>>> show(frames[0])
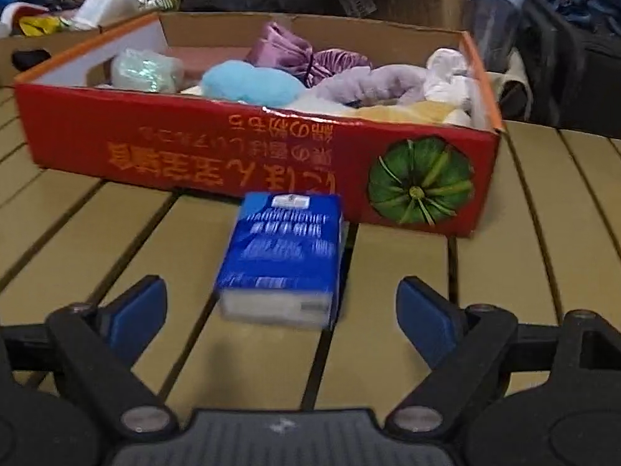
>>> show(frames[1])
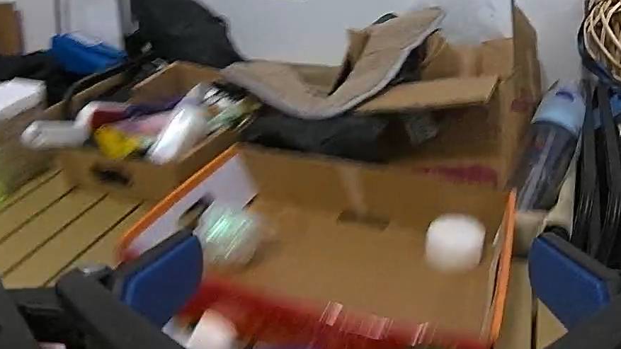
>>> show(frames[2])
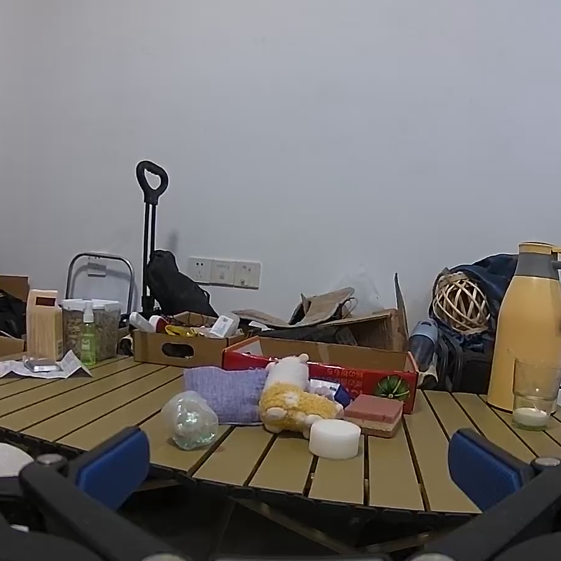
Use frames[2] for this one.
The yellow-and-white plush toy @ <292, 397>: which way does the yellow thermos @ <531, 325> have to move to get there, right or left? left
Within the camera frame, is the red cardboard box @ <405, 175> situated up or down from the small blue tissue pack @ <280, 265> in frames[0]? up
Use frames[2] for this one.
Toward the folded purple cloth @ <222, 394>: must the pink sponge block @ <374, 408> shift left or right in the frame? left
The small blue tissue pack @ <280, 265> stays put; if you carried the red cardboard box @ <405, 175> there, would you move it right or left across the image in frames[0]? left
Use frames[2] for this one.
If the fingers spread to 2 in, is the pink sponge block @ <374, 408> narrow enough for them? nope
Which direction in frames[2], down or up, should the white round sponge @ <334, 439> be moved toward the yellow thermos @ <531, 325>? up
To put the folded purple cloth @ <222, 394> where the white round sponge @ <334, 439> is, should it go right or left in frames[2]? right
